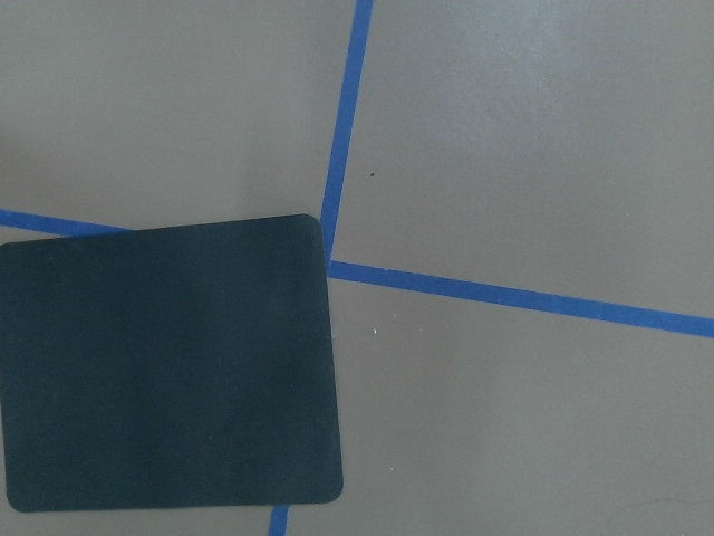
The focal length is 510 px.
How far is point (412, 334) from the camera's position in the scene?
0.291 meters

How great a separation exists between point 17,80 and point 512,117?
30.3cm

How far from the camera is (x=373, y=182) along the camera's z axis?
295 mm

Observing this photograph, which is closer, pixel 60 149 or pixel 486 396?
pixel 486 396

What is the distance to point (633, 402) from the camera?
0.912 ft

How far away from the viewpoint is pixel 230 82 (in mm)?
306

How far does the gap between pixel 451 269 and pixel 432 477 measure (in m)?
0.117

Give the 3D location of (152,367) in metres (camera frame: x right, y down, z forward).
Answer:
(-0.121, 0.060, 0.304)

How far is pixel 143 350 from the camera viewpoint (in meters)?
0.305

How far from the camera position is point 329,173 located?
298 mm

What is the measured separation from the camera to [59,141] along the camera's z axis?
316 millimetres

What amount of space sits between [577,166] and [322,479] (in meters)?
0.226

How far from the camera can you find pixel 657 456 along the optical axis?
0.276m

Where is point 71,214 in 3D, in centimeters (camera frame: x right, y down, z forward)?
(-17.4, -3.1, 31.4)

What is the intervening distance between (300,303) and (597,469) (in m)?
0.187

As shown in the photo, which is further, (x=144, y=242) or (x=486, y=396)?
(x=144, y=242)

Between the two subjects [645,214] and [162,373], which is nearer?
[645,214]

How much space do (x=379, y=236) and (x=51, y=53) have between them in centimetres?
23.4

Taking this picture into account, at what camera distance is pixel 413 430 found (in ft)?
0.949

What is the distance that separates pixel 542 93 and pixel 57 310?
31.2cm

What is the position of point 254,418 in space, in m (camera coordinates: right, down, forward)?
(-0.059, 0.088, 0.297)
